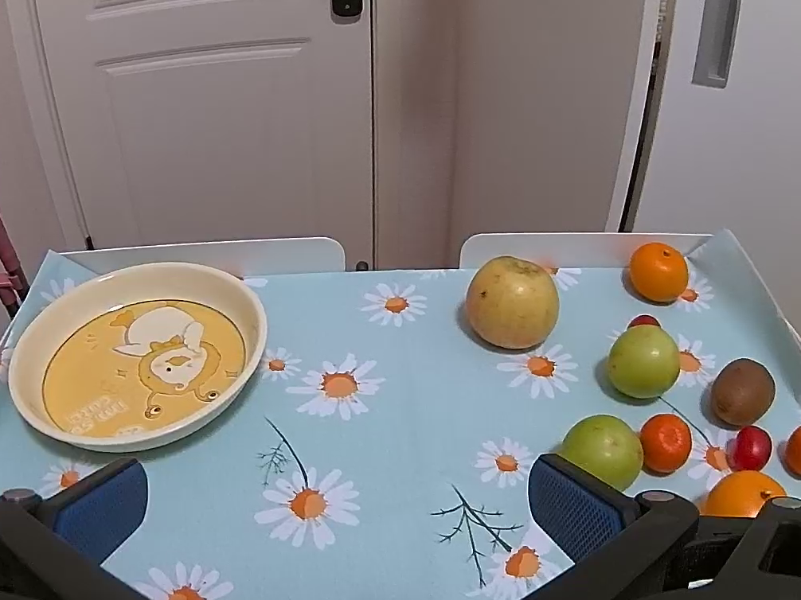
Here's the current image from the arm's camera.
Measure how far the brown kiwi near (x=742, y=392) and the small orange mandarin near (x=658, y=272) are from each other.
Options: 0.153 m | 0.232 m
0.153 m
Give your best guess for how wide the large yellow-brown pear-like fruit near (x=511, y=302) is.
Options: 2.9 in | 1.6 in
2.9 in
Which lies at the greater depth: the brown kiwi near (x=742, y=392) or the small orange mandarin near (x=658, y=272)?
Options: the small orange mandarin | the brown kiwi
the small orange mandarin
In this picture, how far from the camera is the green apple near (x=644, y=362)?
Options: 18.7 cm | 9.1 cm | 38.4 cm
38.4 cm
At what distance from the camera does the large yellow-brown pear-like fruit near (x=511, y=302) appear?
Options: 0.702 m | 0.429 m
0.429 m
